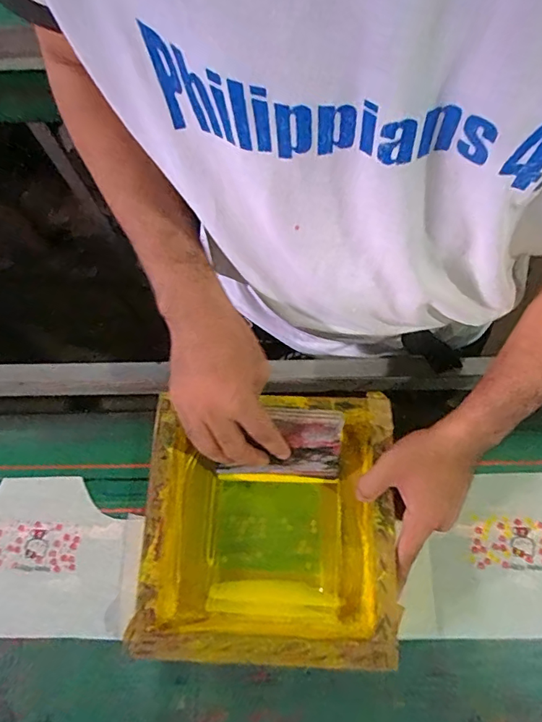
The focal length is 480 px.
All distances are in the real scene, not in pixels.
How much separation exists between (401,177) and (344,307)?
147 mm

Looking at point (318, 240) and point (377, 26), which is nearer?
point (377, 26)

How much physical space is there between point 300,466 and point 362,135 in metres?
0.32

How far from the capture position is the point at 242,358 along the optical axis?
0.41m

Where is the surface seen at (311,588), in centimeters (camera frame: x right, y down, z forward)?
(4.1, 22.8, 48.3)

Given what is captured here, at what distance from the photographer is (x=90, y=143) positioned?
402 mm

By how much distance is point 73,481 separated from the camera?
528 mm

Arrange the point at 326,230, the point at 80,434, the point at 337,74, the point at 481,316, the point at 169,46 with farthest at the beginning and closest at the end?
the point at 80,434 → the point at 481,316 → the point at 326,230 → the point at 169,46 → the point at 337,74

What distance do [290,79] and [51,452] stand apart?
1.589ft

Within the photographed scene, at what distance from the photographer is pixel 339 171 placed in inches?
10.58

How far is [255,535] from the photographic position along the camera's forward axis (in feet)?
1.65

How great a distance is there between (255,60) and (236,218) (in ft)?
0.45

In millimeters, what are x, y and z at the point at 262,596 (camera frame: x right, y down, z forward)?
(-8, 237, 483)

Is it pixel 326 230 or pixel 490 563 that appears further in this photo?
pixel 490 563

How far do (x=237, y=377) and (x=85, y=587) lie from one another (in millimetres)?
291

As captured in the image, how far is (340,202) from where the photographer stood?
290 millimetres

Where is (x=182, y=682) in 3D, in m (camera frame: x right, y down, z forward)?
(-0.086, 0.313, 0.469)

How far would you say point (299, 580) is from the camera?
48.7cm

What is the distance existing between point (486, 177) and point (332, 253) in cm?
11.3

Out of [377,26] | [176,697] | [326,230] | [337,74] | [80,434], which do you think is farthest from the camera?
[80,434]

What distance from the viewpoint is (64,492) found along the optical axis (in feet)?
1.72

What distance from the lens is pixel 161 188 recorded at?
0.39 meters

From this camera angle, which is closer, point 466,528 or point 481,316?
point 481,316
